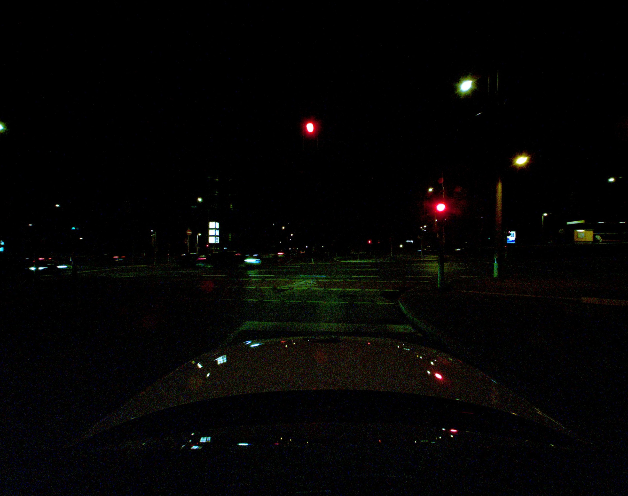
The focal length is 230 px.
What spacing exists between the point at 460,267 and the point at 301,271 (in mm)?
11344

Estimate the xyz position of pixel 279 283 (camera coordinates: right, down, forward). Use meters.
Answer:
(-1.70, 1.62, 10.40)

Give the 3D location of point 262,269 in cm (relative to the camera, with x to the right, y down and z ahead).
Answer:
(-435, 174, 1841)

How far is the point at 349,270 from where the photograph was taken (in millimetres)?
16238

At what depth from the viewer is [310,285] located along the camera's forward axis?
1005cm

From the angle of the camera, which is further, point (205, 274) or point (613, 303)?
point (205, 274)

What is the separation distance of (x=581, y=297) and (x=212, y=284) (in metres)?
12.3

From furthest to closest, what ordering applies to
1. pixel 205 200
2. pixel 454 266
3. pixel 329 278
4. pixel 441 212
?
pixel 205 200, pixel 454 266, pixel 329 278, pixel 441 212

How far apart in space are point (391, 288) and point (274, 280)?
540 cm

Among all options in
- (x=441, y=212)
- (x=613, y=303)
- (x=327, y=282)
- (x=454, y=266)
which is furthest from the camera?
(x=454, y=266)

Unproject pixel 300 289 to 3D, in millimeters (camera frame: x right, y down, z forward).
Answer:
(-684, 1626, 9108)

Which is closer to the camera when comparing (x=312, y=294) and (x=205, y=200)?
(x=312, y=294)

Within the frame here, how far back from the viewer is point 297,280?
11455mm

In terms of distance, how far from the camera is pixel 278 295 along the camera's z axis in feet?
26.2

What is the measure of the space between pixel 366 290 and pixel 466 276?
25.1 feet

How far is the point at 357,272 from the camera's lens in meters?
15.4

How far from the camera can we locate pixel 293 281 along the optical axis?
11192 mm

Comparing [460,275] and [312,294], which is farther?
[460,275]

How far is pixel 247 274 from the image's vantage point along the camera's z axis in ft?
48.3

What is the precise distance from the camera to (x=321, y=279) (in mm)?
11867

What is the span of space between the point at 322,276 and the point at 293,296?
568cm

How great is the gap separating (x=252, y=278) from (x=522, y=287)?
1124 cm

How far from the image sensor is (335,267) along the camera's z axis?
1829 centimetres
